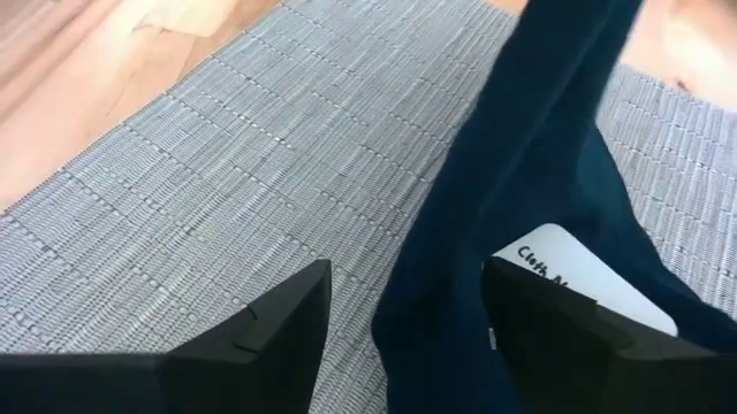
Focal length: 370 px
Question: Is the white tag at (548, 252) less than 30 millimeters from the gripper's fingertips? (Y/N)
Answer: N

